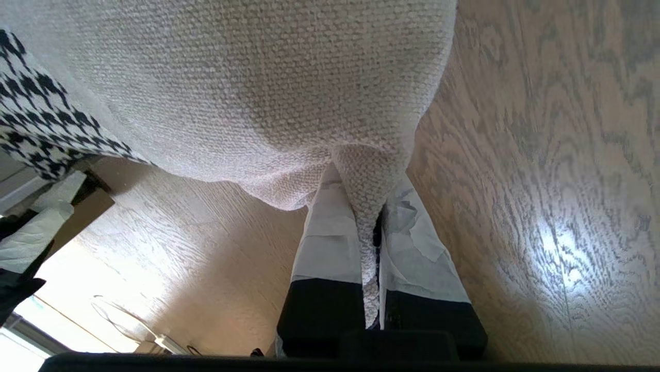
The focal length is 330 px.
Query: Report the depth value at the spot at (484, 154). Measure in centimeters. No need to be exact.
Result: It's roughly 32 centimetres from the lens.
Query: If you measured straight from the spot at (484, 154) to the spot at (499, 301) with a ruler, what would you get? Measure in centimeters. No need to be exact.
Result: Roughly 26 centimetres.
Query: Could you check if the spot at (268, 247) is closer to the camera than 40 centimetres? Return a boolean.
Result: False
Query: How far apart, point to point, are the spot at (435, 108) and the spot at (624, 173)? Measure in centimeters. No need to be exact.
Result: Approximately 17 centimetres.
